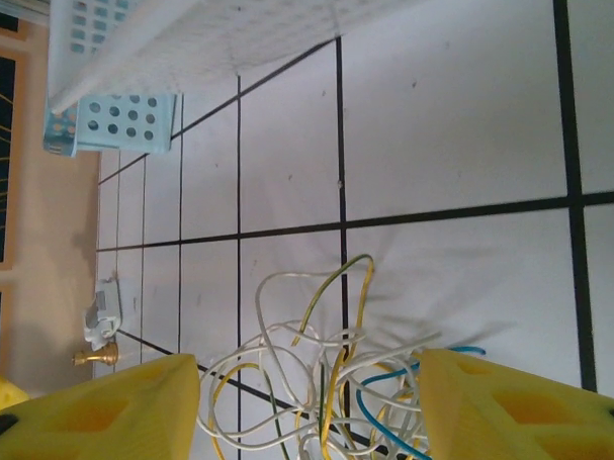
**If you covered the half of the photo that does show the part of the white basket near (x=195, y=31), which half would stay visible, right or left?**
right

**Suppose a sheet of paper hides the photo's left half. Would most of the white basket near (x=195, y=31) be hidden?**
yes

